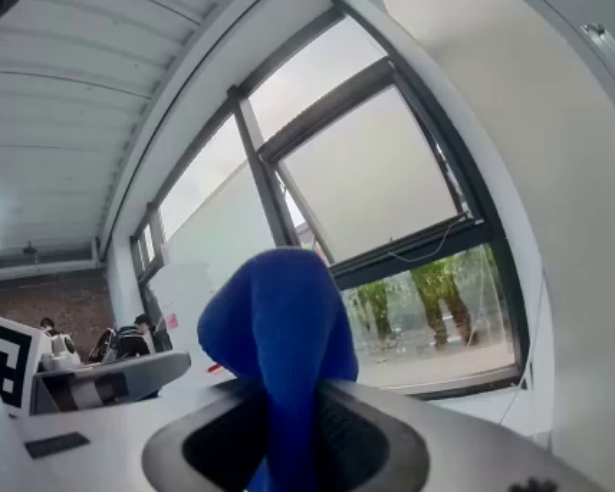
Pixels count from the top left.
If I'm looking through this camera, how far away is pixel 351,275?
39.1 inches
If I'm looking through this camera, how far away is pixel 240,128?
51.1 inches
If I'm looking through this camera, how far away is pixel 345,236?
43.5 inches
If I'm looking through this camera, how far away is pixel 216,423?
2.1 inches
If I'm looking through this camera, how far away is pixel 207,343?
4.0 inches
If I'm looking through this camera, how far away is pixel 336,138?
43.2 inches
